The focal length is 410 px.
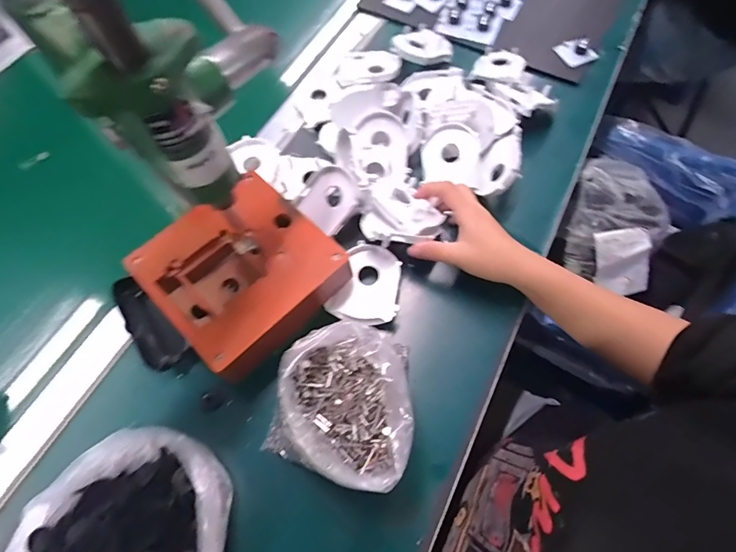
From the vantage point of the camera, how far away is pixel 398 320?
44.9 cm

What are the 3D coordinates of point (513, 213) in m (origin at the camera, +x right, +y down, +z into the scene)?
(0.174, -0.074, 0.474)

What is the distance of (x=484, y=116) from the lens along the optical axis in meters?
0.470

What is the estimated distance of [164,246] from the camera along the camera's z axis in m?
0.401

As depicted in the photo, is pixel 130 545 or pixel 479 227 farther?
pixel 479 227

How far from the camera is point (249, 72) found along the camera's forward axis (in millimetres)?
289

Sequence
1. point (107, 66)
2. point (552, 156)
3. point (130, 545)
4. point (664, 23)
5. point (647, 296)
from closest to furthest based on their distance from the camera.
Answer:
1. point (107, 66)
2. point (130, 545)
3. point (552, 156)
4. point (647, 296)
5. point (664, 23)

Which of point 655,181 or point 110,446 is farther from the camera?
point 655,181

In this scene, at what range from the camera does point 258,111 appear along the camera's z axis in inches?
34.19

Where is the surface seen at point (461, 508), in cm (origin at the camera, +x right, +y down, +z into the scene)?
(9.1, 22.4, 38.9)

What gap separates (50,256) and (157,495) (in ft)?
2.469

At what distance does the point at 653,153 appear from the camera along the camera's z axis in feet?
2.208

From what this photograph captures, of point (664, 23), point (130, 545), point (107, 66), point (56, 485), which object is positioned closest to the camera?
point (107, 66)

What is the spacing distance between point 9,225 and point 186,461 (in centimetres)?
70.4

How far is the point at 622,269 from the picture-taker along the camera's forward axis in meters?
0.539

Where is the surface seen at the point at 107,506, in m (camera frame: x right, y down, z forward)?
(-0.204, 0.182, 0.345)

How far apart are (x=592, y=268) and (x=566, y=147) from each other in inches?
6.82

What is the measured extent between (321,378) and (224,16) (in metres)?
0.266

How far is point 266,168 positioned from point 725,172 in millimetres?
727

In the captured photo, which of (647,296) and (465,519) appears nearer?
(465,519)

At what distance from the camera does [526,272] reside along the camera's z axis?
1.278 ft

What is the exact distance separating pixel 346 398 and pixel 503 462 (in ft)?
0.517

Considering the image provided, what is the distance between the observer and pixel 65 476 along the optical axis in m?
0.371
